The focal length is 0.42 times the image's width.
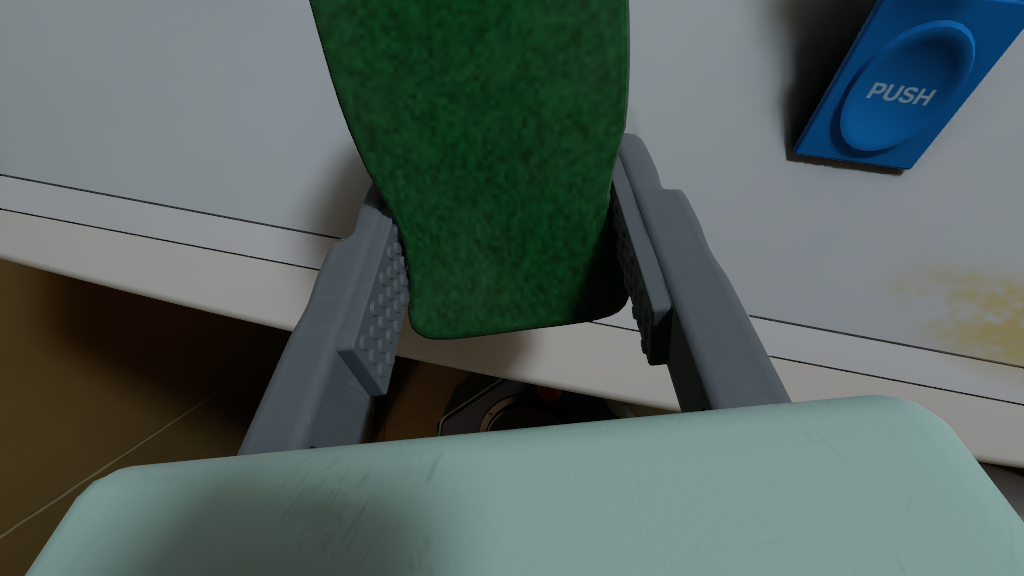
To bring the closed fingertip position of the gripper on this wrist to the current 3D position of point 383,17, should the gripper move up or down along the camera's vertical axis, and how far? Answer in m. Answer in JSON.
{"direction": "up", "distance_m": 0.019}

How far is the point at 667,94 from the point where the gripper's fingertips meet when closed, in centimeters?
7.5

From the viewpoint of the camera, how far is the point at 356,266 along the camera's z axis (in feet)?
0.303

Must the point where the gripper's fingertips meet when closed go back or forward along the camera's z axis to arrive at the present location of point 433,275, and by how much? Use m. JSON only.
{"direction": "back", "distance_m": 0.025}

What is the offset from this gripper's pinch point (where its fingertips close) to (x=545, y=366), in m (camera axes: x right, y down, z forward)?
(0.016, 0.070, 0.064)

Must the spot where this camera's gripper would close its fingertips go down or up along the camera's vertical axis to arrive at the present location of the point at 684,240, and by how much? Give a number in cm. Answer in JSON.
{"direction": "down", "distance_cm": 2.8}

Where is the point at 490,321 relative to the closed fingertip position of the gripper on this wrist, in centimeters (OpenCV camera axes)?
(-0.4, 4.4, -2.2)

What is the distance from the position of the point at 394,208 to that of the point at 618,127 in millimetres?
52

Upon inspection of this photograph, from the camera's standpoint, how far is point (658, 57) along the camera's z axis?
0.527ft

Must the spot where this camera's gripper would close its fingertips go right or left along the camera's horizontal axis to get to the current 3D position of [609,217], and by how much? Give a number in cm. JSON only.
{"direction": "right", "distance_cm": 2.3}

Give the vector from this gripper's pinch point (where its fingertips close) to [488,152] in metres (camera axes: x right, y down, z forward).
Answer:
(-0.004, 0.007, -0.032)

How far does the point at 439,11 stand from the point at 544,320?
0.069 m

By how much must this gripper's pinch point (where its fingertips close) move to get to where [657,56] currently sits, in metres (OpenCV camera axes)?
(0.053, -0.046, 0.031)

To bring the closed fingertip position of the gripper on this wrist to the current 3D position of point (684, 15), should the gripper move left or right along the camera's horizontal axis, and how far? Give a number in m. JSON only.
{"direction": "right", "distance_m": 0.061}

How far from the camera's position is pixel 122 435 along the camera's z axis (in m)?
0.430

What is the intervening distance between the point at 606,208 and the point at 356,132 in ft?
0.188

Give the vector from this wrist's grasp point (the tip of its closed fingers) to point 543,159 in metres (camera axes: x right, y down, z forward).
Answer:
(0.008, 0.009, -0.033)

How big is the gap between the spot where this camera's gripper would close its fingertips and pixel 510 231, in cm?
3.6

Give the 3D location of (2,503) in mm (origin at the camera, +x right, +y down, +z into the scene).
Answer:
(-378, 160, 335)

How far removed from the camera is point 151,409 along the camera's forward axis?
0.459m
